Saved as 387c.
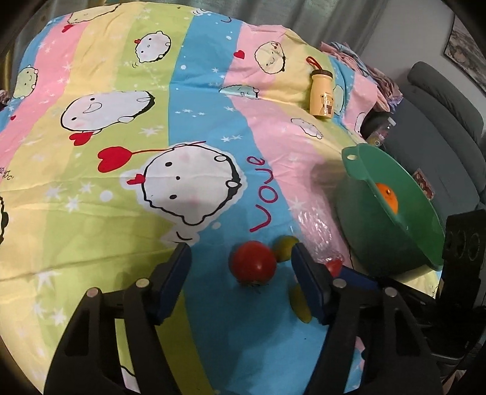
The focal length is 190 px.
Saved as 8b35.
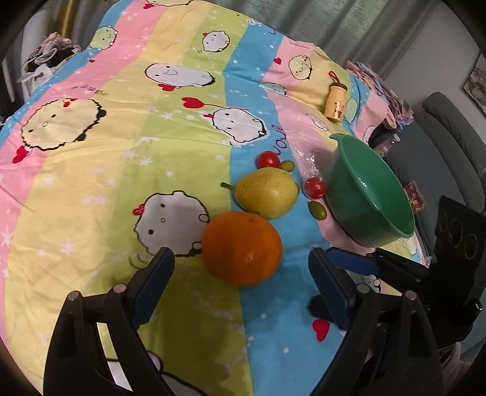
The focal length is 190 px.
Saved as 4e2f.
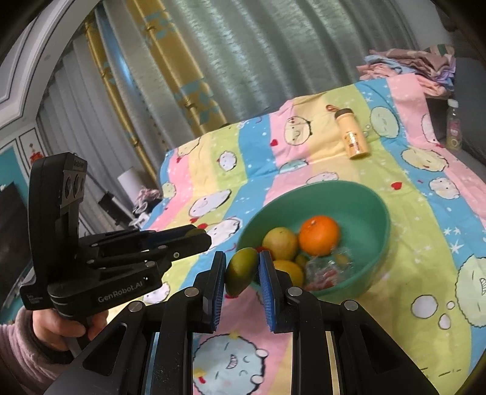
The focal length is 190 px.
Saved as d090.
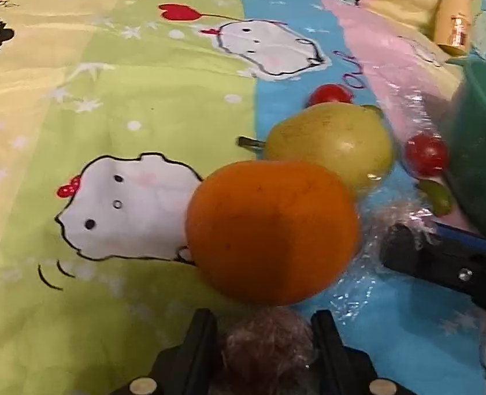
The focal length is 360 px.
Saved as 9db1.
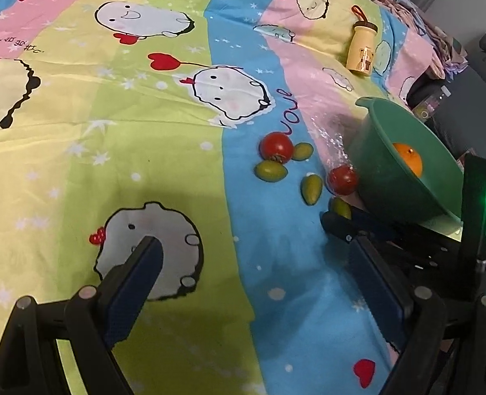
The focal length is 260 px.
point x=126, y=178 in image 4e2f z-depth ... 1184 mm
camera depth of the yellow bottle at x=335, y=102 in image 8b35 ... 508 mm
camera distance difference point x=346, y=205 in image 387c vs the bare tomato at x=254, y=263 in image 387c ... 68 mm
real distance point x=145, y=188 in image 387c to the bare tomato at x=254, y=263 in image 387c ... 112 mm
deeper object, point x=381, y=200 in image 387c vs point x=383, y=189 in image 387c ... point x=383, y=189 in image 387c
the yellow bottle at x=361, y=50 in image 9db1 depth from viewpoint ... 488 mm
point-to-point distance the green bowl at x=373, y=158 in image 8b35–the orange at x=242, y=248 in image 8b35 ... 350 mm
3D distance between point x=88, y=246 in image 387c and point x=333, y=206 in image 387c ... 260 mm
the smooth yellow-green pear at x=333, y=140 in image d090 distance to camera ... 158 mm
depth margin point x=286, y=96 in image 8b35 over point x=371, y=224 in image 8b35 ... 300 mm
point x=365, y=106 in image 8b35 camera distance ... 599 mm
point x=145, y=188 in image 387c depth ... 149 mm
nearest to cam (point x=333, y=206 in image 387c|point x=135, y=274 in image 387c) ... point x=135, y=274 in image 387c
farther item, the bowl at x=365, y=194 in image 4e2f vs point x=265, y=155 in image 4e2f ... point x=265, y=155 in image 4e2f
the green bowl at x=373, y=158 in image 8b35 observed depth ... 313 mm
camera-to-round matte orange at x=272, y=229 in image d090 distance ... 103 mm
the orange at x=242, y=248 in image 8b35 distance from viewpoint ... 124 mm
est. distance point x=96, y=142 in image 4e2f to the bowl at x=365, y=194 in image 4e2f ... 1899 mm
